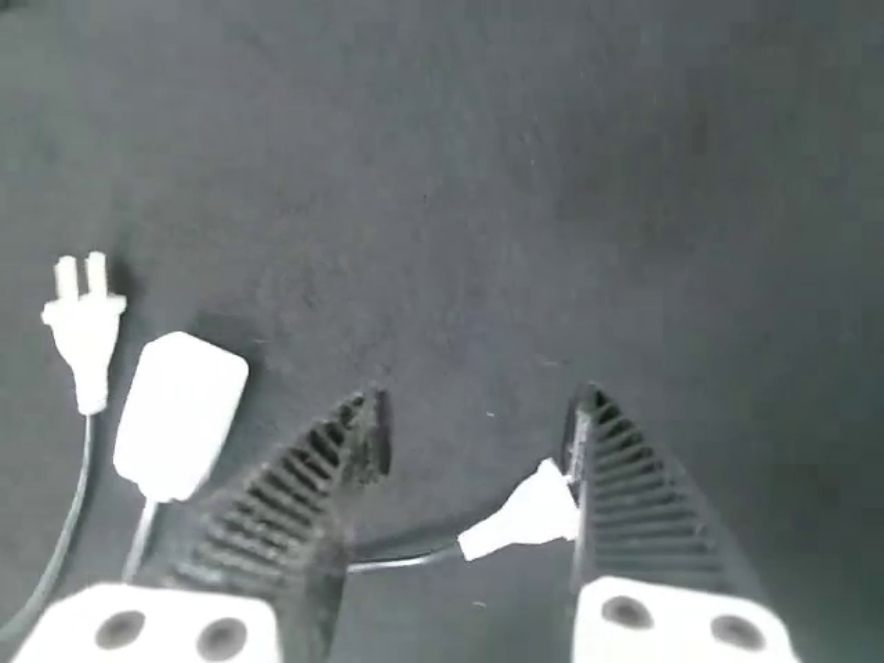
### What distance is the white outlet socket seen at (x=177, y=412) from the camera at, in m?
The white outlet socket seen at (x=177, y=412) sits about 0.199 metres away.

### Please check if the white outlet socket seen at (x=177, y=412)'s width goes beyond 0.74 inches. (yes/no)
yes

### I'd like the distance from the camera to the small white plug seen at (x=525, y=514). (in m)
Looks like 0.214 metres.

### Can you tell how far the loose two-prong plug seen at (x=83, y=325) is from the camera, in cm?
Around 20.4 centimetres.

